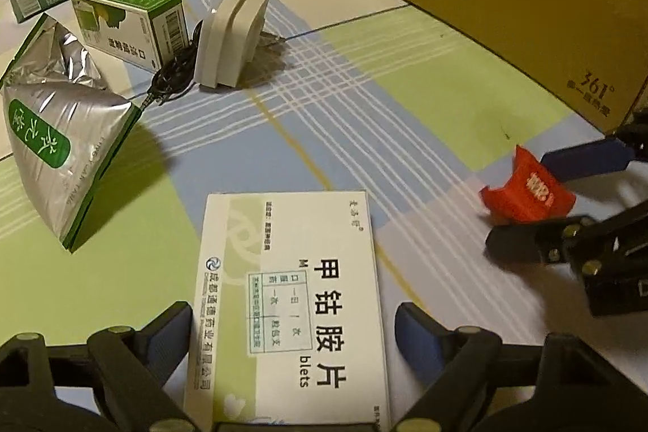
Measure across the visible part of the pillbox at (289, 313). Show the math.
Physical size ≈ 6.5 cm
Edge pixels: (193, 317), (381, 311)
Apparent size = √((381 - 193)² + (317 - 311)²) = 188 px
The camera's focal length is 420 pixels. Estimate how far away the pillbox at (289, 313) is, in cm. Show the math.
Depth = focal length × physical size / apparent size = 420 × 6.5 / 188 = 14.5 cm
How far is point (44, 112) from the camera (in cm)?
20.4
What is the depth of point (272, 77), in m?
0.278
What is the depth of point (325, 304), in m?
0.142
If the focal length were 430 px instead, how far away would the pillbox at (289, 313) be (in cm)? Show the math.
Depth = focal length × physical size / apparent size = 430 × 6.5 / 188 = 14.9 cm
